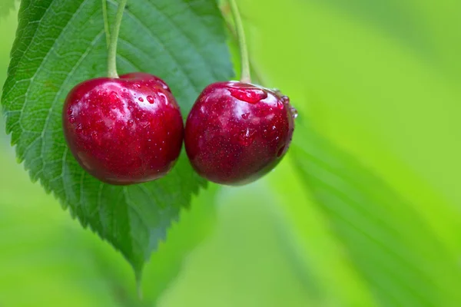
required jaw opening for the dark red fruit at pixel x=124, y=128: 25 mm
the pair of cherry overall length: 46 mm
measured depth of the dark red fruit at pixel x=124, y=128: 201 mm
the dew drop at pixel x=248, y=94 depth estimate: 205 mm
